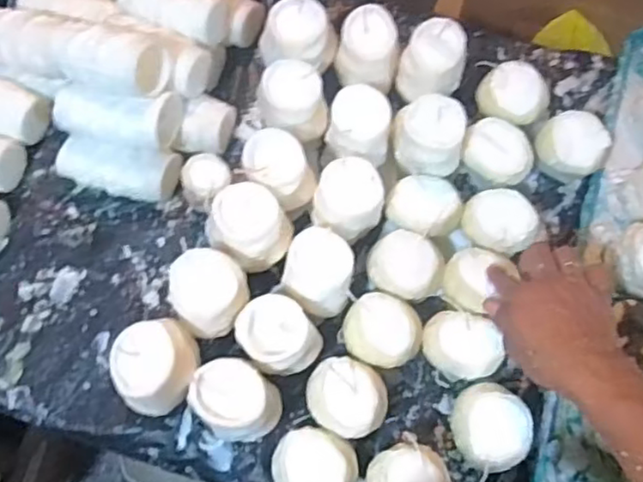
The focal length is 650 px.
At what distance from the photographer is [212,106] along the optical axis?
0.72m

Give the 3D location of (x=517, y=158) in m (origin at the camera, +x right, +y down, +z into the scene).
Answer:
(0.209, -0.089, 0.677)

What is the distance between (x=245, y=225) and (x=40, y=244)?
0.25m

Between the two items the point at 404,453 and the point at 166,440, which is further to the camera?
the point at 166,440

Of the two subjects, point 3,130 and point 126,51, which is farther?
point 3,130

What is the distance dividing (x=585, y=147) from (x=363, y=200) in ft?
0.80

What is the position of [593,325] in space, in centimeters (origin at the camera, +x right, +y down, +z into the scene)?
(21.6, 6.7, 50.9)

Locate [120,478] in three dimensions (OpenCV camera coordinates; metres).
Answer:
(-0.379, 0.447, 1.275)

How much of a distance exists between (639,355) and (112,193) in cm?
55.4

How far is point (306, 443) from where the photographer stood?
1.953ft

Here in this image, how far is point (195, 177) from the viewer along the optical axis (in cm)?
63.2

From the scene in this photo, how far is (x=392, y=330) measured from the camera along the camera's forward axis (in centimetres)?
62.5

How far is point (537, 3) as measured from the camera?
3.675ft

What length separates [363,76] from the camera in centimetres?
67.2

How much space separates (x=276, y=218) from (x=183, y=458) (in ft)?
0.82

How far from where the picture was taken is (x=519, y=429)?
23.60 inches

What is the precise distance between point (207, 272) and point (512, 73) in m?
0.38

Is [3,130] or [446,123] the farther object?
[3,130]

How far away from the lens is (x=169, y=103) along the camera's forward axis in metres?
0.69

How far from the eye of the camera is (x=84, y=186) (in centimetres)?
70.5

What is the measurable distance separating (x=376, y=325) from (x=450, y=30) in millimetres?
312
